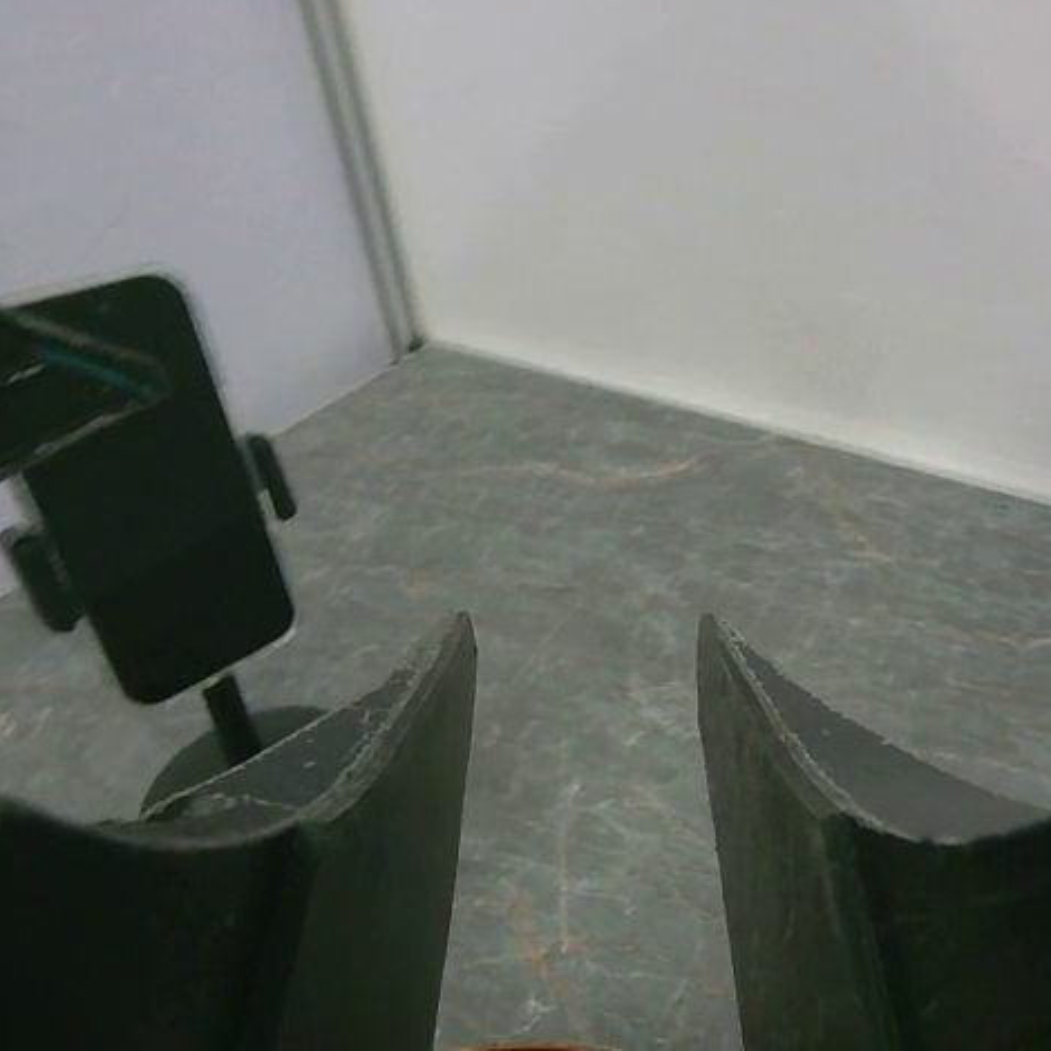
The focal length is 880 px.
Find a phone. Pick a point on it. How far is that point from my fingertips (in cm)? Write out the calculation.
Where the fingertips would meet: pixel (588, 638), depth ≈ 14.9 cm
Phone: pixel (148, 508), depth ≈ 30.1 cm
Ahead = object depth − fingertip depth = 30.1 − 14.9 = 15.2 cm
Right of the fingertips ≈ -15.4 cm
Down from the fingertips ≈ -2.3 cm
Distance = √(ahead² + right² + down²) = √(15.2² + (-15.4)² + (-2.3)²) = 21.8 cm
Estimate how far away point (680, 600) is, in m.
0.518
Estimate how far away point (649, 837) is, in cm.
39.5
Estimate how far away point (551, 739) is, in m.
0.446
